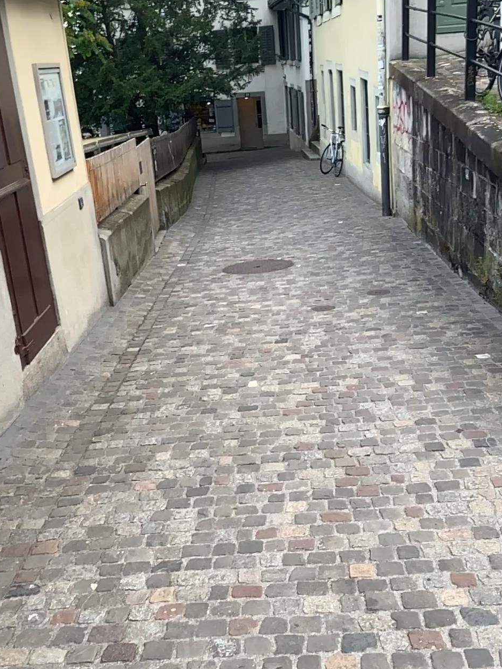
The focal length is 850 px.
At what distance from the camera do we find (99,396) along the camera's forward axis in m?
4.90

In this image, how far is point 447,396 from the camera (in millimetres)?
4321

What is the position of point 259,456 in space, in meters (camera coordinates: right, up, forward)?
(0.04, -0.55, 3.85)

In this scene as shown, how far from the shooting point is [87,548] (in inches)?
124

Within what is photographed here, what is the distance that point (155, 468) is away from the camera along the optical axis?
3.83m

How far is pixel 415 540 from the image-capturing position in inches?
118

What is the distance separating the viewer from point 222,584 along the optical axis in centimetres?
281

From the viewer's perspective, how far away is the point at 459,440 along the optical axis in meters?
3.80

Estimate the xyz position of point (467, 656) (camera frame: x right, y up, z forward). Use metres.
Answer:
(0.60, -0.89, 2.33)

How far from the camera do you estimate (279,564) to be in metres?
2.91

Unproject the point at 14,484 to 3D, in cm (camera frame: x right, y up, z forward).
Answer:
(-105, -67, 378)

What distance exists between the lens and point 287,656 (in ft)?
7.90
